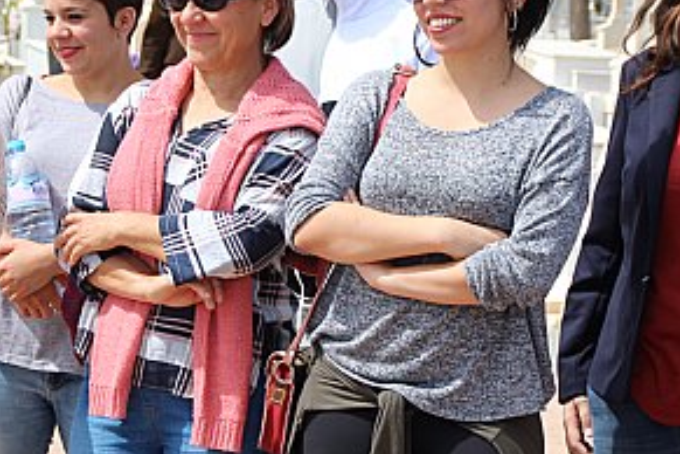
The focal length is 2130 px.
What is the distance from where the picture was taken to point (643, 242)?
4.42 m

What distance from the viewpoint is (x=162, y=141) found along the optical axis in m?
4.68

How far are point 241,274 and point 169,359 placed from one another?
0.81 ft

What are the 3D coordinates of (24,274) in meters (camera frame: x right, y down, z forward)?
(-0.72, 0.11, 4.89)

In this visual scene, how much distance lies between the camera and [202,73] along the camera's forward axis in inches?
187

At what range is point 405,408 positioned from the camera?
4267 millimetres

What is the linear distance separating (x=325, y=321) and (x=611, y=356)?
599 millimetres

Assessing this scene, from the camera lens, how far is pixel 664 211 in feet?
14.5

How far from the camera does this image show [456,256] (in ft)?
13.9

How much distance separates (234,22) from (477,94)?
1.95 ft

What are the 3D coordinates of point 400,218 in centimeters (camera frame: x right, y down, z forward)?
(12, -2, 428)

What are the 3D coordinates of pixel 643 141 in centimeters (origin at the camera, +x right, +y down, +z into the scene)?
(64, -18, 447)

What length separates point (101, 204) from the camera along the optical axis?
4.74 meters

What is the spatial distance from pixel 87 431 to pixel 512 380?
3.24 ft

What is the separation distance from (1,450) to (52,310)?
1.19ft

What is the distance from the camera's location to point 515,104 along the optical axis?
4377mm

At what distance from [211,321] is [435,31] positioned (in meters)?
0.79

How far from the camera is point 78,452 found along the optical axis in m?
4.70
